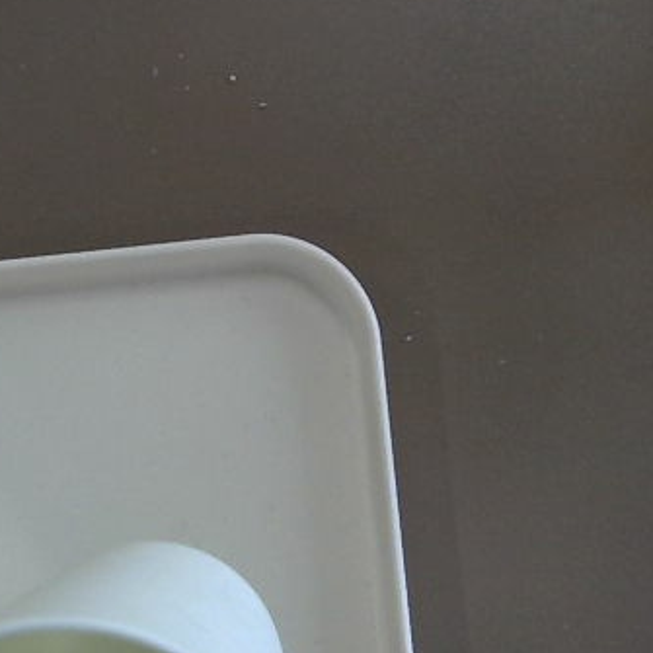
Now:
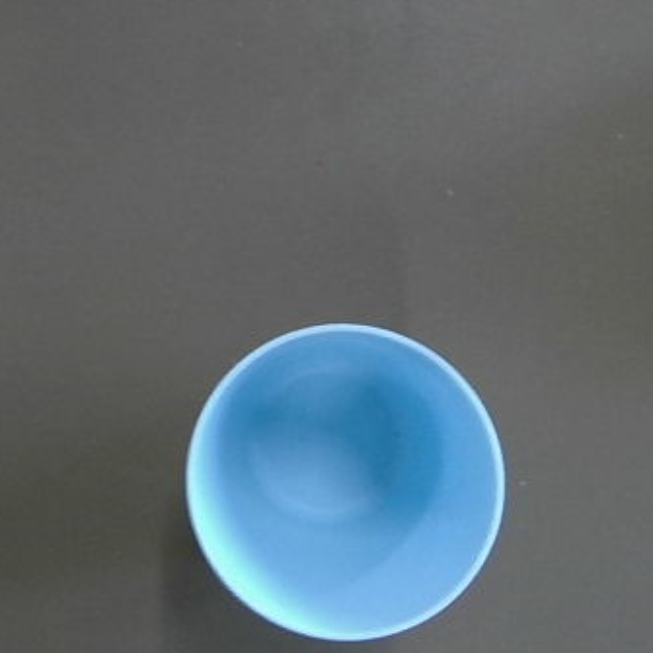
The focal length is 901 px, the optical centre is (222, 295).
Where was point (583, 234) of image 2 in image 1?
out of view
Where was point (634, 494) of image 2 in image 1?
out of view
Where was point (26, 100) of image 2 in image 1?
out of view
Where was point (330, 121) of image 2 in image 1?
out of view
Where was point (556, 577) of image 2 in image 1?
out of view
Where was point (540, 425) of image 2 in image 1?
out of view
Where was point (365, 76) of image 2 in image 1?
out of view
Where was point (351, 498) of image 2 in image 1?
out of view
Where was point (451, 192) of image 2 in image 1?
out of view
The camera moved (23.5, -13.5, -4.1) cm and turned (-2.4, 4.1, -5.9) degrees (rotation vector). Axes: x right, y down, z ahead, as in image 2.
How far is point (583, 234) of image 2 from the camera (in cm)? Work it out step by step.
Same point in image 1: out of view, so can't triangulate
Depth by eye ≈ 30.0 cm
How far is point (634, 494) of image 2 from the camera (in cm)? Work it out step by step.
Same point in image 1: out of view, so can't triangulate
Depth by eye ≈ 29.5 cm
